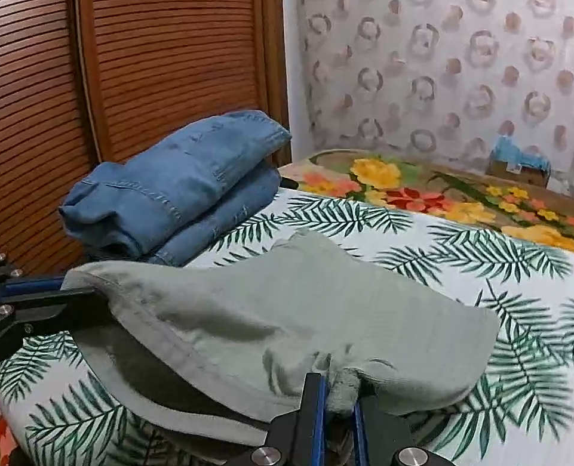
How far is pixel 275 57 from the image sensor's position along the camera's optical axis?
1.376 metres

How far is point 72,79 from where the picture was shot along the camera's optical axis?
0.728 metres

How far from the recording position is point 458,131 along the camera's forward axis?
1.847 m

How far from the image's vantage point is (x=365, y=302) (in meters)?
0.214

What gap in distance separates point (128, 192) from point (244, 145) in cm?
15.8

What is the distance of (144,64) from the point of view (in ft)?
2.877

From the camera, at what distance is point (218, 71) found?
111.8 cm

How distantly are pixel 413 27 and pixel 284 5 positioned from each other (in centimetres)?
78.3

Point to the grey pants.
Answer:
(292, 304)

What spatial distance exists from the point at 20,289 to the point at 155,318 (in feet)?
0.208

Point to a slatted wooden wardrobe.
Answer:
(13, 33)

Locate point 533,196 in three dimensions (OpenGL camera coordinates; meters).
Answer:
(0.859, 0.166, -1.139)

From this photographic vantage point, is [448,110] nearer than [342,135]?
Yes

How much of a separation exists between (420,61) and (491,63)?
1.260 feet

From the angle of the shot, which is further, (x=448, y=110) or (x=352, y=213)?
(x=448, y=110)

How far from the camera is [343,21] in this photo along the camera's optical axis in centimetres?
193.3

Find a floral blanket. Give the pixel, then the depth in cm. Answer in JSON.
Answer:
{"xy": [459, 203], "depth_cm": 109.1}

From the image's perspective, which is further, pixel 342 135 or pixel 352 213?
pixel 342 135

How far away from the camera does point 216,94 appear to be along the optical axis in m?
1.136

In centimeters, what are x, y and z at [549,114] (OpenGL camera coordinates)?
(128.4, 66.7, -151.5)
